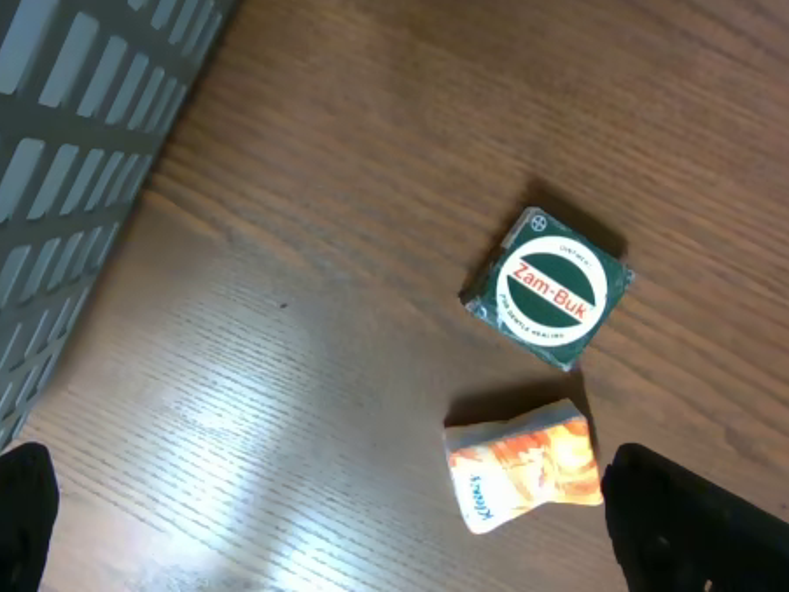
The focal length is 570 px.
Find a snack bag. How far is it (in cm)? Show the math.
Position in the image: (520, 459)
Edge pixels: (454, 483), (592, 449)
Size in pixels = √((592 − 454)² + (483 − 449)²) = 142 px
Real size ≈ 7.2 cm
Depth = focal length × real size / size in pixels = 570 × 7.2 / 142 = 28.9 cm
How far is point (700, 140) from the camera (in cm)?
29.8
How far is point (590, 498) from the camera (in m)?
0.293
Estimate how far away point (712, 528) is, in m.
0.067
